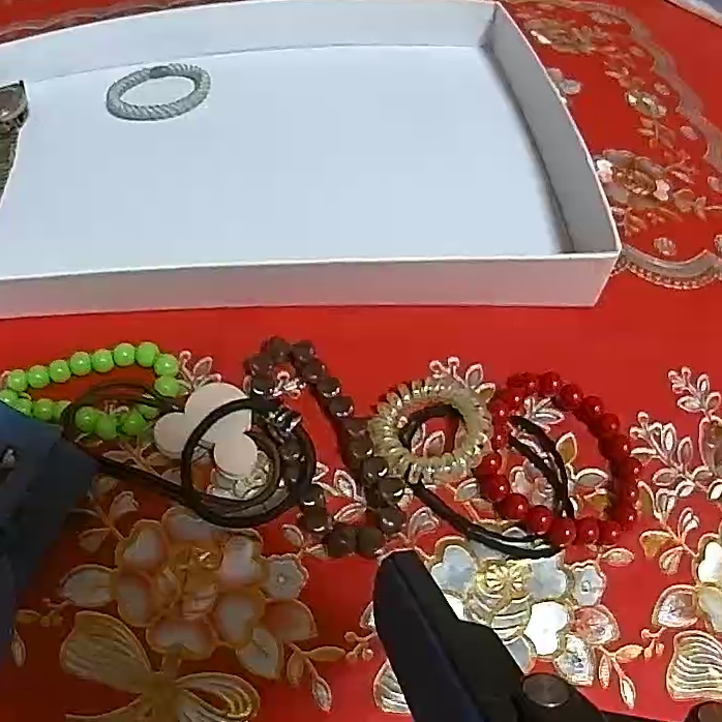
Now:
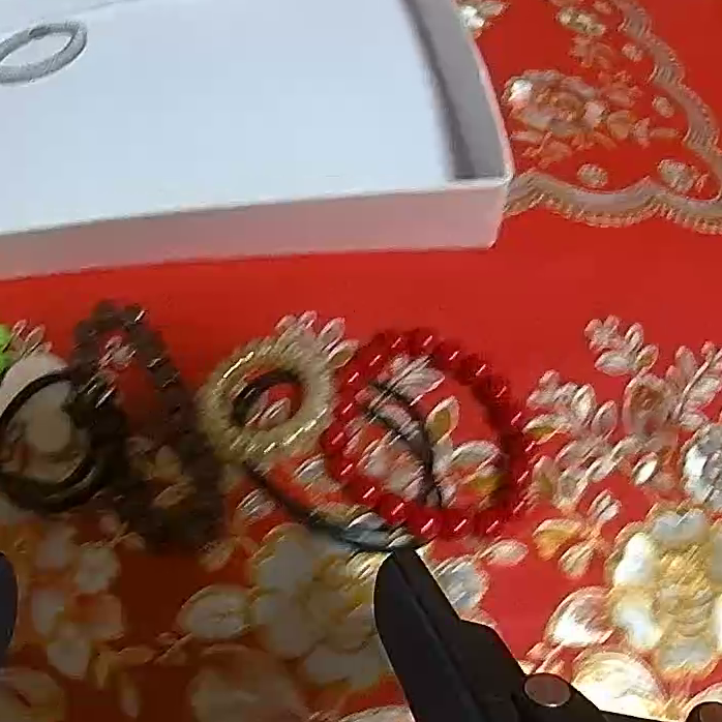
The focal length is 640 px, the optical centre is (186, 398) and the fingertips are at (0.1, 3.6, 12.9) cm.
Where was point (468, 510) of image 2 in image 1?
[593, 522]
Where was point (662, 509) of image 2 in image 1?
out of view
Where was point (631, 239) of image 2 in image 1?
[697, 301]
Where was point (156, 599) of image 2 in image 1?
[341, 603]
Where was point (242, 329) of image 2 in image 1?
[389, 368]
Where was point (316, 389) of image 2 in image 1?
[475, 422]
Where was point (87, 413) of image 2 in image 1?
[273, 438]
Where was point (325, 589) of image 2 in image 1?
[483, 590]
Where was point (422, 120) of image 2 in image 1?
[527, 191]
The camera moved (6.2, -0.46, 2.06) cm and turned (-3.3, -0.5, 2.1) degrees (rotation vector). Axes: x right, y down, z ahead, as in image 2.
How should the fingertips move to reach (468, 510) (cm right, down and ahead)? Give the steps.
In image 1: (593, 522)
Lens distortion: too large to triangulate
Estimated depth ≈ 16.4 cm
Right of the camera ≈ 7.8 cm
Down from the camera ≈ 3.1 cm
Offset = (right, down, depth) − fingertips = (7.8, 3.1, 16.4) − (0.1, 3.6, 12.9) = (7.7, -0.5, 3.5) cm
Between the fingers? no
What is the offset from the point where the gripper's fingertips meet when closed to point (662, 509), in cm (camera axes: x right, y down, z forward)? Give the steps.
In image 1: out of view, so can't triangulate
Estimated depth ≈ 14.8 cm
Right of the camera ≈ 14.0 cm
Down from the camera ≈ 3.3 cm
Offset = (right, down, depth) − fingertips = (14.0, 3.3, 14.8) − (0.1, 3.6, 12.9) = (13.9, -0.3, 1.9) cm
Between the fingers? no
